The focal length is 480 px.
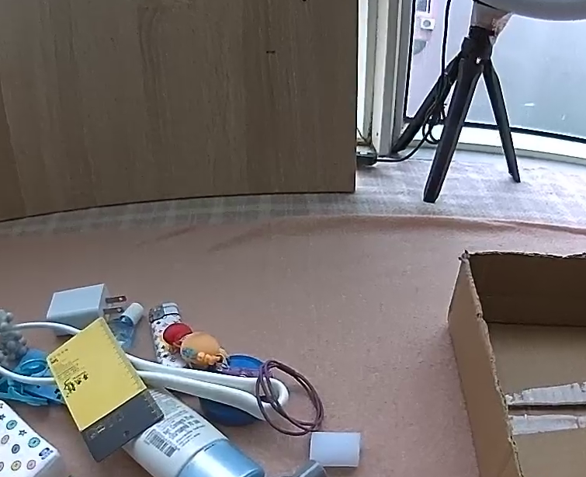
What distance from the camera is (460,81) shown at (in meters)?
0.460

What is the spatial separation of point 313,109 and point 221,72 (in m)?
0.098

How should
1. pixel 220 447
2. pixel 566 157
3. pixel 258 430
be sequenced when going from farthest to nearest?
pixel 566 157
pixel 258 430
pixel 220 447

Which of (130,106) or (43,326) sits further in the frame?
(130,106)

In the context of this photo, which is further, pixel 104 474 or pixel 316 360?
pixel 316 360

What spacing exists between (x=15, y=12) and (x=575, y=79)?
69.6 centimetres

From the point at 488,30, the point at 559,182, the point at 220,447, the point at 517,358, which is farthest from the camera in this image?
the point at 559,182

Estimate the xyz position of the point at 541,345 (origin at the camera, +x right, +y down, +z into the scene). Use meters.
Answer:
(0.186, 0.072, 0.318)

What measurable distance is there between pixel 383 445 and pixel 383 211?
10.46 inches

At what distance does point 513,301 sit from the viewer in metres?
0.327

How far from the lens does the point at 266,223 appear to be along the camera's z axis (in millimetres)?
445

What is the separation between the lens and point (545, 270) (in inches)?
12.37

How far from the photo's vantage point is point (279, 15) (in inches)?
16.99

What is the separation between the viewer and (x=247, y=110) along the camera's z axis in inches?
18.57

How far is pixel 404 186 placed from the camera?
52.4 centimetres

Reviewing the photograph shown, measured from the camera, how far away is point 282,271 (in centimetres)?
39.9

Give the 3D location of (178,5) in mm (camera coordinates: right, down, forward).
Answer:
(-109, -236, 425)

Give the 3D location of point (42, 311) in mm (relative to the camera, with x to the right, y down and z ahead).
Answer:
(-217, 53, 373)

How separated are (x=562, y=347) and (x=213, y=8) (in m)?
0.427

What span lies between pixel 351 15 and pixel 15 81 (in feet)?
1.159

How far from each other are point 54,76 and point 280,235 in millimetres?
299

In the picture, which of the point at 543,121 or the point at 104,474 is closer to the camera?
the point at 104,474

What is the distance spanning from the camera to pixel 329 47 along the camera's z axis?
17.51 inches
